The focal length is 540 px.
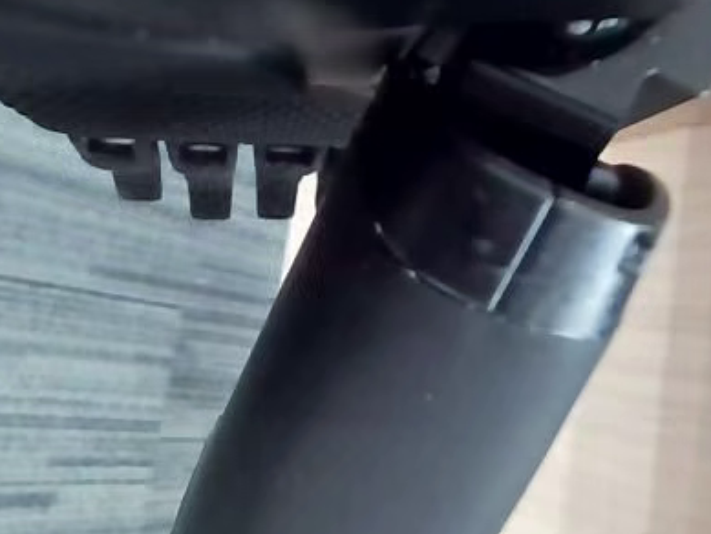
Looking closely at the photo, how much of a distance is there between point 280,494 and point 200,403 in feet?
1.88

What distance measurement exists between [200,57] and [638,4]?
0.132 ft

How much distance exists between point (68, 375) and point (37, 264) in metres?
0.11

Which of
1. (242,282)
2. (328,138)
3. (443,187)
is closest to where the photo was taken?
(443,187)

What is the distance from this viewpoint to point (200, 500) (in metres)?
0.06

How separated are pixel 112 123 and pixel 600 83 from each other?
2.52 inches

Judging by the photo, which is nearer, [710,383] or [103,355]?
[103,355]

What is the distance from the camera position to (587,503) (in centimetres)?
69.7

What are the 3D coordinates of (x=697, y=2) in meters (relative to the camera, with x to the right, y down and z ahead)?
(0.034, -0.026, 0.061)

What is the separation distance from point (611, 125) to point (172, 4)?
0.134 ft

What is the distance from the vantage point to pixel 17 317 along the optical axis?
0.47 meters

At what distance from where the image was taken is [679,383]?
663mm

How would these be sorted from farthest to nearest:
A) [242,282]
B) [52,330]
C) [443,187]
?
[242,282] → [52,330] → [443,187]

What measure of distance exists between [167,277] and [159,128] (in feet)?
1.67

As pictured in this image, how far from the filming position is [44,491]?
0.48 metres

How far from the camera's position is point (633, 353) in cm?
70.4

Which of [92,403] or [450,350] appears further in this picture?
[92,403]

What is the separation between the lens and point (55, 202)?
1.612 feet

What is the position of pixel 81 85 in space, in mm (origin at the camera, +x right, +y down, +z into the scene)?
(-32, -21, 63)

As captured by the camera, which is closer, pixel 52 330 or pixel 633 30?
pixel 633 30

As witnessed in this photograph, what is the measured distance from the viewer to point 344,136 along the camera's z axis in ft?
0.29

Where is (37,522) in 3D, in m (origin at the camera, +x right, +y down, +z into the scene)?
(-0.298, 0.239, 0.471)

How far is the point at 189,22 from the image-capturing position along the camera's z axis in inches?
1.88
